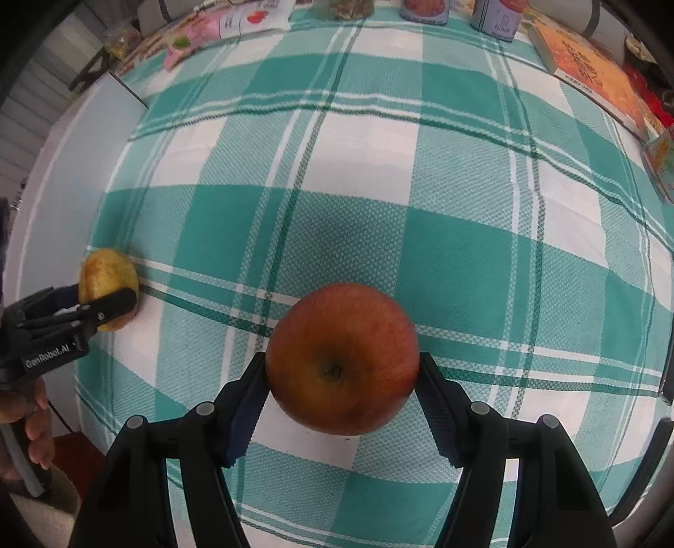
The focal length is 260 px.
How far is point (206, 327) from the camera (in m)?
0.17
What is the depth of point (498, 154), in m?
0.15
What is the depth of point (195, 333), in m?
0.17
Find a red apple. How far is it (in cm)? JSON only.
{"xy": [342, 356], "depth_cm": 8.7}
